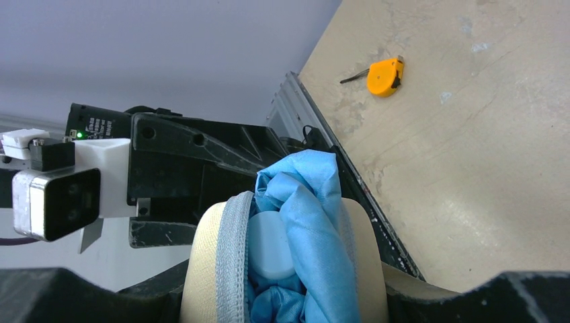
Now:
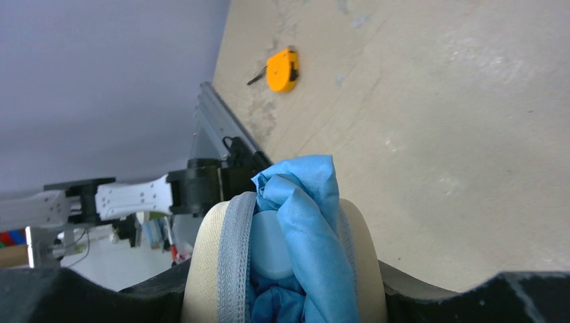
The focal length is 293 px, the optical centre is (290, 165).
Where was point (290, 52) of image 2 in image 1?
[399, 61]
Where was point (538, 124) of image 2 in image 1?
out of view
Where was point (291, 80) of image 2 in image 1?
[392, 87]
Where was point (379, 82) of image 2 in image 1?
[489, 105]
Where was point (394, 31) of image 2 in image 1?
[518, 62]
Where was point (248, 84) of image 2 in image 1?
[340, 82]
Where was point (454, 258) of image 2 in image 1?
hidden
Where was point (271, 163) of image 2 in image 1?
[347, 159]
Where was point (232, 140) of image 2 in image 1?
[311, 129]
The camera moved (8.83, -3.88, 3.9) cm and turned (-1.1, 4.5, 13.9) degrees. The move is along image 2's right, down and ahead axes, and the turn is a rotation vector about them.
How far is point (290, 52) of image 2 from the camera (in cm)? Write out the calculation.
Same point in image 1: (399, 61)
Lens distortion: small
Without the rotation = (399, 61) rotated by (1.1, -4.5, -13.9) degrees = (346, 37)
Parallax in x = 346 − 290 = 56 px
Pixels from centre = 346 − 290 = 56 px
Depth = (focal length × move right − pixels from centre × move ahead) ÷ parallax = (293 × 8.83 − 56 × 3.9) ÷ 56 = (2587.19 − 218.4) ÷ 56 = 2368.79 ÷ 56 = 42.3 cm
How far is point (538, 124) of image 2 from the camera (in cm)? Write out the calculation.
Same point in image 1: out of view, so can't triangulate
Estimated depth ≈ 22.1 cm
